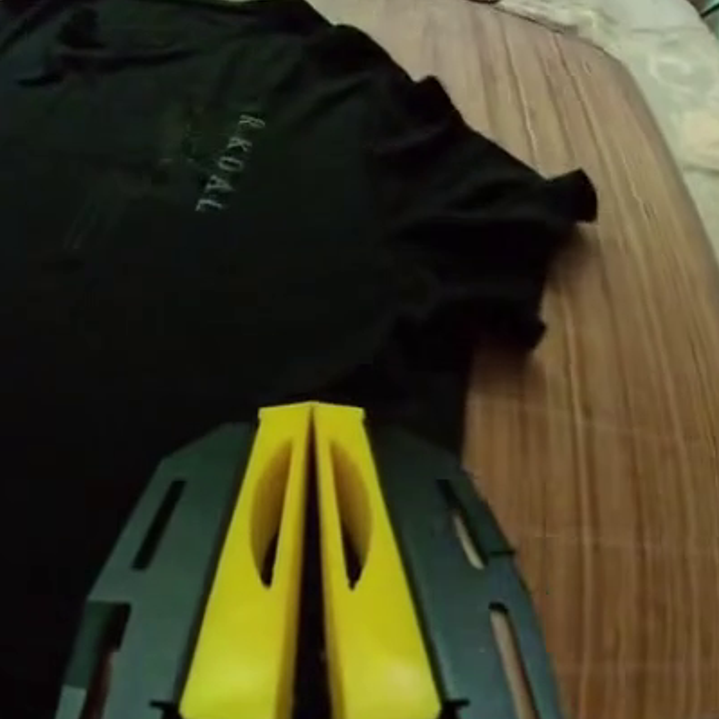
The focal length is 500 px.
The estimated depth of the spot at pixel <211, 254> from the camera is 27.6 cm.
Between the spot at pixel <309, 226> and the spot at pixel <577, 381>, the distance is 19.3 cm.
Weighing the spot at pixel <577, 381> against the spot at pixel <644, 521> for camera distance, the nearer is the spot at pixel <644, 521>.
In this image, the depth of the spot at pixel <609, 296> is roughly 35.2 cm.
